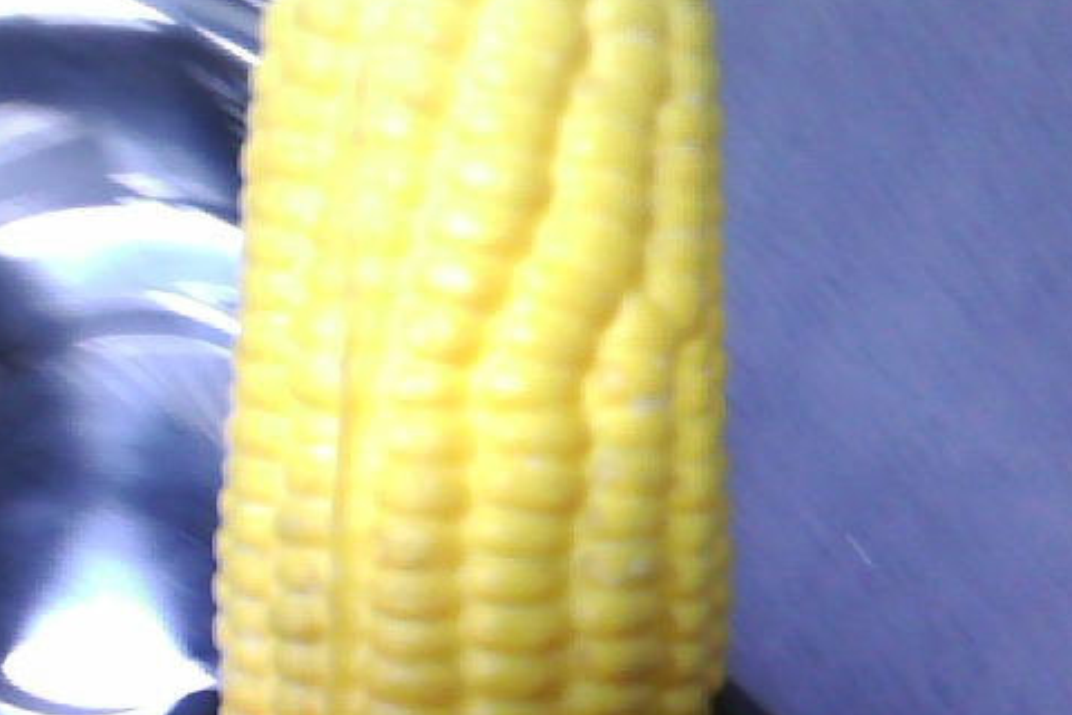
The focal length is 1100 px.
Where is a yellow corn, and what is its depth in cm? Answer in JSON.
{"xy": [474, 550], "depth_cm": 8.3}
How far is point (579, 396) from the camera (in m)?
0.08
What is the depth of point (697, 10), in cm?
9.0
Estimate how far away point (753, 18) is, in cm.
43.3
